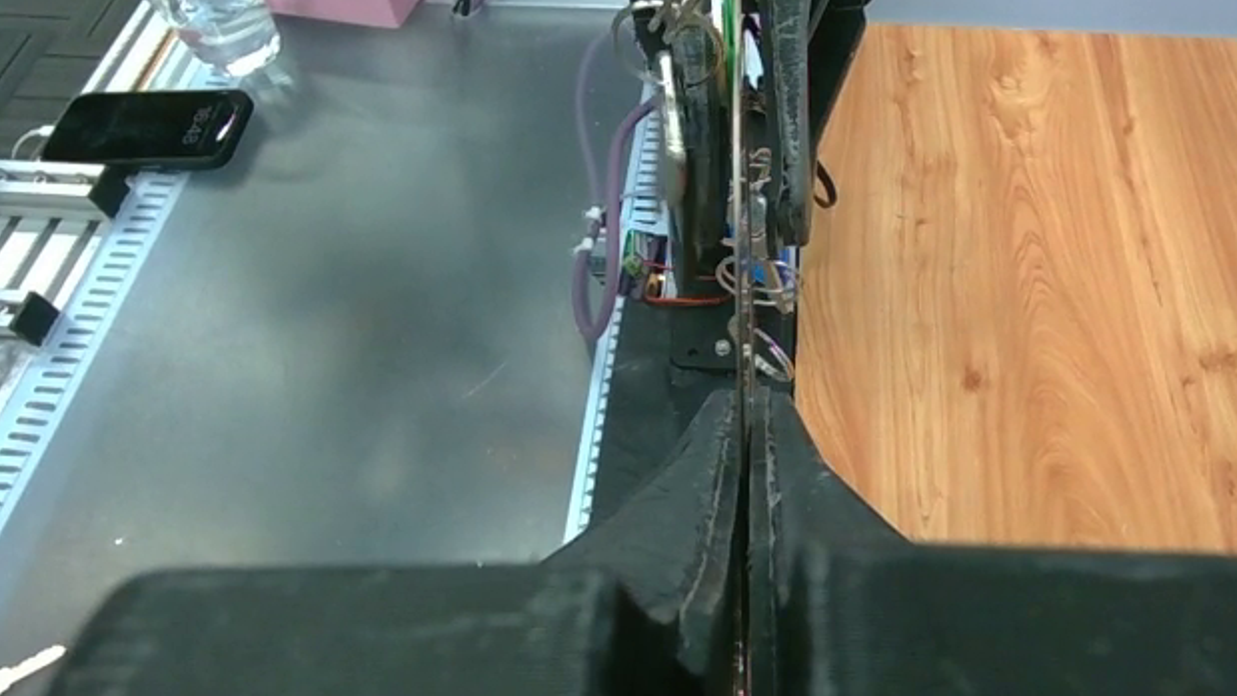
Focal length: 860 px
From where the picture was taken, the phone at pixel (158, 129) is about 66.0 centimeters away.
The object referred to as the phone at pixel (158, 129) is roughly 15.0 centimeters long.
